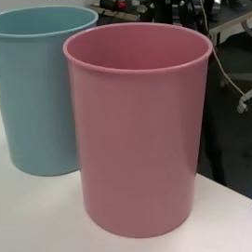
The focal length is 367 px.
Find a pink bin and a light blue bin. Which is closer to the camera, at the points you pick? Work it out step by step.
Pink bin: at (140, 136), depth ~ 36.8 cm
Light blue bin: at (36, 91), depth ~ 48.2 cm
Depths: 36.8 < 48.2
Answer: pink bin
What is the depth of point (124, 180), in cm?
39.9
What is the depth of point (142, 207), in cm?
41.5
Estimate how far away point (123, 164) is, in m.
0.389
